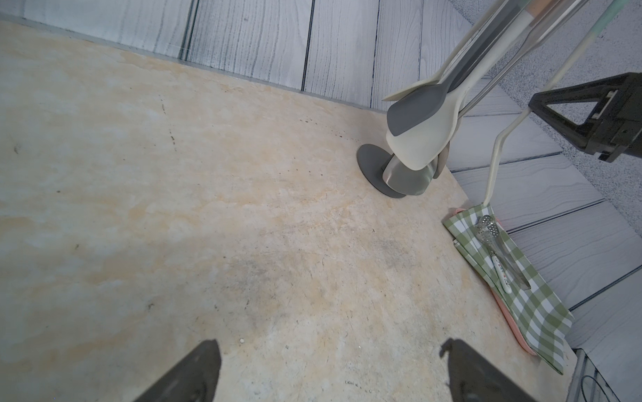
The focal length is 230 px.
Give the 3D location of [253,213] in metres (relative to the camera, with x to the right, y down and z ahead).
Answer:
(-0.084, 0.016, 0.293)

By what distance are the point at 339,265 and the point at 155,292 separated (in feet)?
0.666

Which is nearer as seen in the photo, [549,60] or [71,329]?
[71,329]

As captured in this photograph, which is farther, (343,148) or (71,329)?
(343,148)

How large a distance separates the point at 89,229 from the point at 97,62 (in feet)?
0.717

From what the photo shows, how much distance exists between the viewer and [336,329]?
0.862 ft

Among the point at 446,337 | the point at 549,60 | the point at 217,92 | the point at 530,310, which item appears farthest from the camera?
the point at 549,60

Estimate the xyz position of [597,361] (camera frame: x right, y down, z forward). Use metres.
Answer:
(0.638, 0.344, 0.501)

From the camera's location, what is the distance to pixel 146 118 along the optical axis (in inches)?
11.53

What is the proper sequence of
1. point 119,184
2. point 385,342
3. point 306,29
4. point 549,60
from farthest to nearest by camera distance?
point 549,60 → point 306,29 → point 385,342 → point 119,184

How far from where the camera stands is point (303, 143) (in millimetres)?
418

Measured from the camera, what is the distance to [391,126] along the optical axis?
389 mm

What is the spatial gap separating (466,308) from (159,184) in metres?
0.492

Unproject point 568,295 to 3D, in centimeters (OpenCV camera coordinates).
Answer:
(59.3, 21.2, 53.3)

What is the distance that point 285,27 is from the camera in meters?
0.430

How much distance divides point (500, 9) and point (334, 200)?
1.032ft

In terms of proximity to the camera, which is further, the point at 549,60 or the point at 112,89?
the point at 549,60

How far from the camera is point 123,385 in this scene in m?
0.164

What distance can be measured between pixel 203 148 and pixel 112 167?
95mm

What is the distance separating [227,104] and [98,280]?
27.6 cm

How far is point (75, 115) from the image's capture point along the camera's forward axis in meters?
0.254

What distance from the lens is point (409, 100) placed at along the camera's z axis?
378 mm

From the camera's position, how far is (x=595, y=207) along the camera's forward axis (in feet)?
1.628
